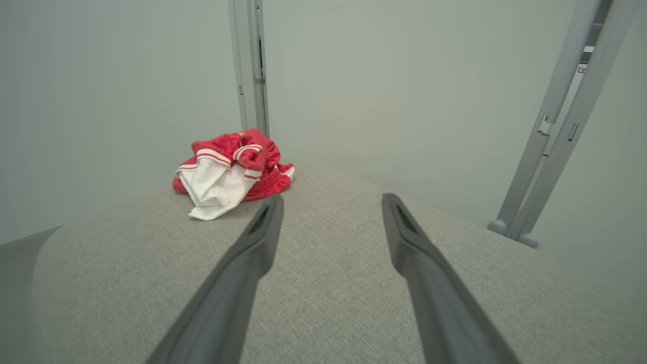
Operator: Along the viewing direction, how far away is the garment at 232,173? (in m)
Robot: 0.425 meters.
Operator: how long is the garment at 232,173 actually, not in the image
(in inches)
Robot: 7.6 inches.
